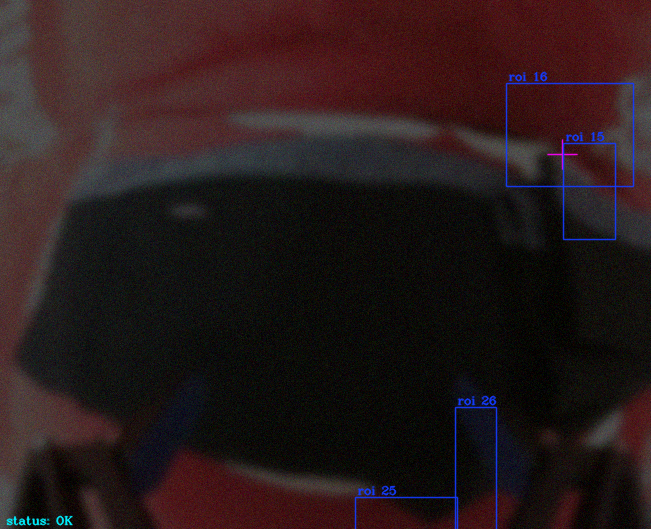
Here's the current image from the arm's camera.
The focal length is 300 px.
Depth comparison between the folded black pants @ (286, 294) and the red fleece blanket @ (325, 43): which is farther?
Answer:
the red fleece blanket
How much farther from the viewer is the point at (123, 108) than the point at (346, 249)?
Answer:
roughly 0.090 meters
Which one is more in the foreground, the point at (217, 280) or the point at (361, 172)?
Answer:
the point at (217, 280)
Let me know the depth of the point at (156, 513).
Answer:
roughly 0.117 meters
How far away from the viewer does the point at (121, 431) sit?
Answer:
roughly 0.062 meters
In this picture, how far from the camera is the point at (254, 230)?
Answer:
roughly 0.156 meters
